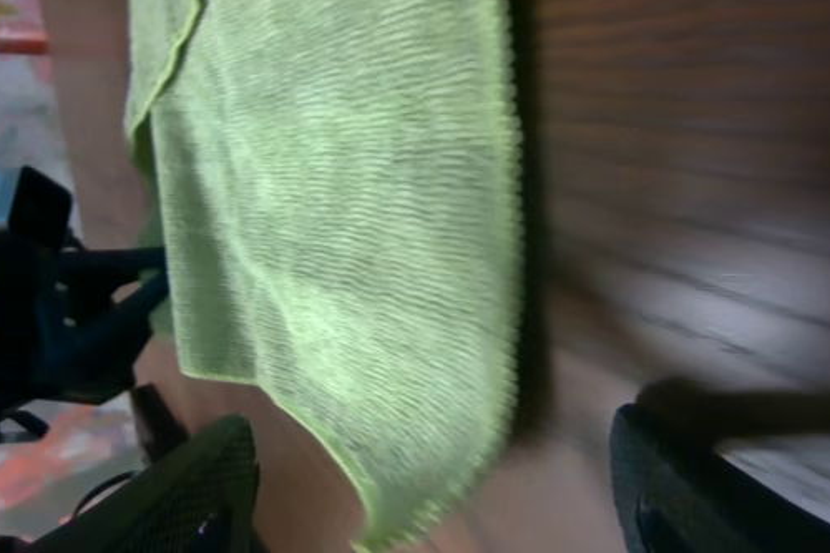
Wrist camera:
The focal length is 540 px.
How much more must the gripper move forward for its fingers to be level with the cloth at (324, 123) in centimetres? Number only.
8
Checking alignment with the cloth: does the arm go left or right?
left
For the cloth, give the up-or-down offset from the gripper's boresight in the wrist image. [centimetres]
up by 4
